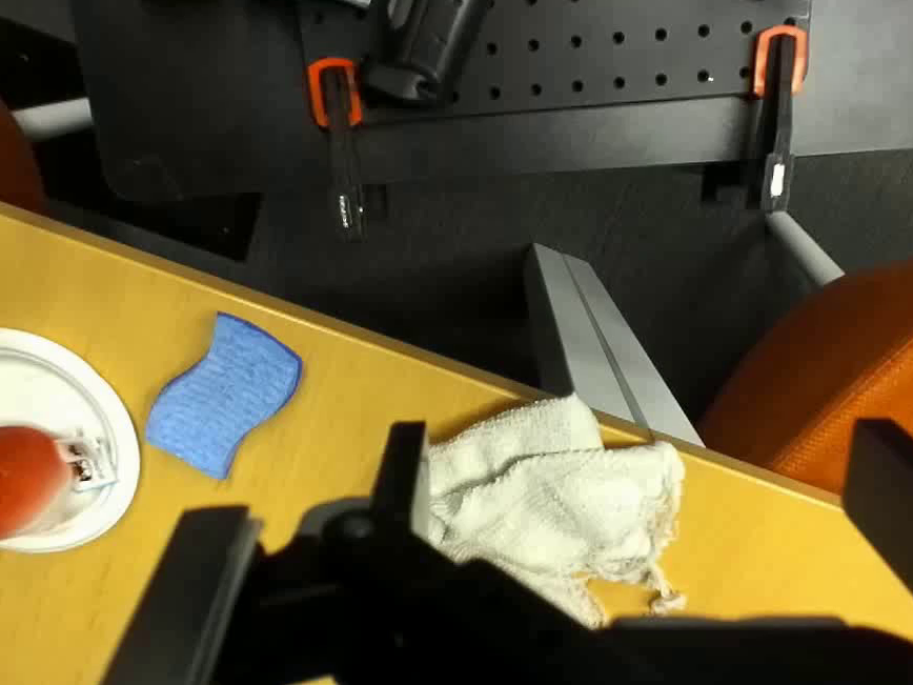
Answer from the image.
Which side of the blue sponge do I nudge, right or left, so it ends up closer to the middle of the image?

Left.

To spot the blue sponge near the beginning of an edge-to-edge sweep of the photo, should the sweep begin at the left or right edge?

Left.

